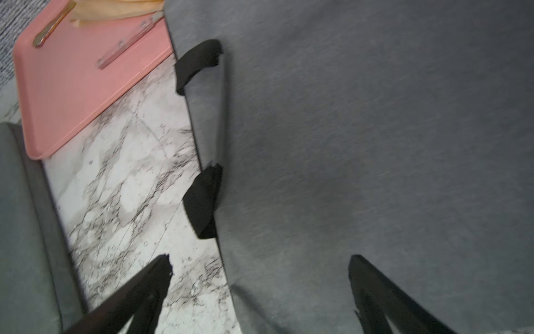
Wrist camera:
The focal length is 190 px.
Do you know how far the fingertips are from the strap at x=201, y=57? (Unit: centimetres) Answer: That's about 18.8 cm.
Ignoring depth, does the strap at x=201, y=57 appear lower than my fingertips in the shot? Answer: No.
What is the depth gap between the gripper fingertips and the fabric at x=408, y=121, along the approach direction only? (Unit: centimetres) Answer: 7.8 cm forward.
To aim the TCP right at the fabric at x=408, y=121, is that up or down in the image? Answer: Up, in its own frame.
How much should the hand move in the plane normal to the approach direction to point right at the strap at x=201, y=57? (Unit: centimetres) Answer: Go 6.4 cm left and 9.4 cm up.
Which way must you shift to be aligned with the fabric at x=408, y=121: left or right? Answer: It's right for the fabric at x=408, y=121.
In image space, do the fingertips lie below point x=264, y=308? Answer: No.
